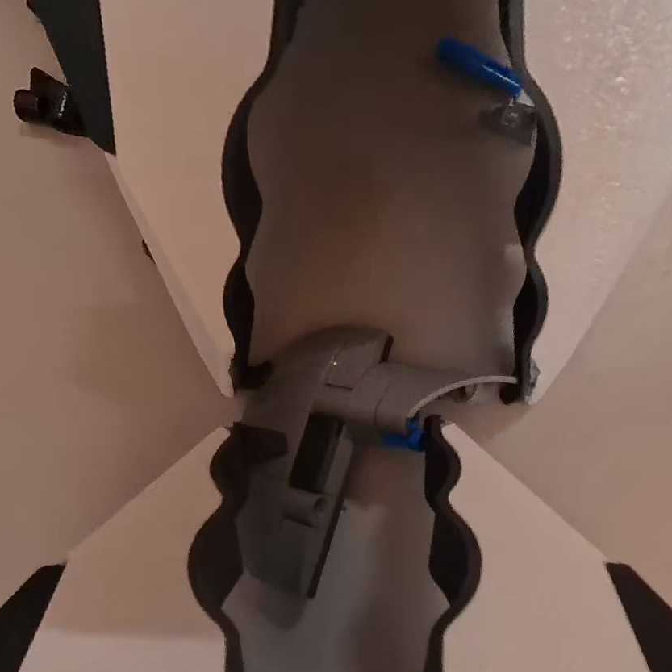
Question: How far is the surface at (64, 214) from where the picture was taken?
Answer: about 18.8 centimetres

Question: How far is the surface at (231, 340) from me, looking through this camera?
Answer: about 14.2 centimetres

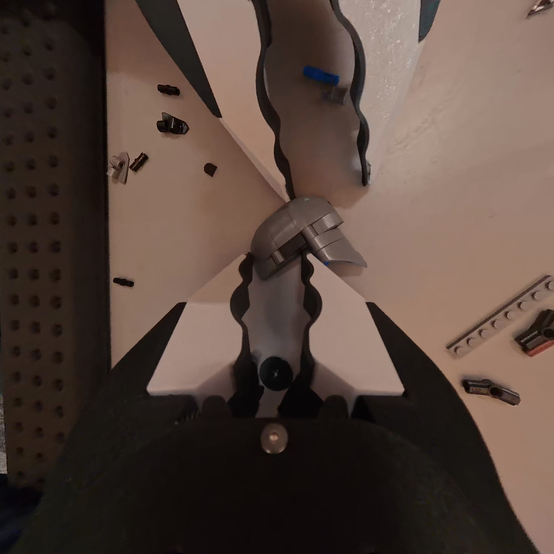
Question: How far is the surface at (371, 99) from where the picture was taken?
Answer: about 9.7 centimetres

Question: How far is the surface at (177, 283) from me, looking through this camera?
Answer: about 18.1 centimetres

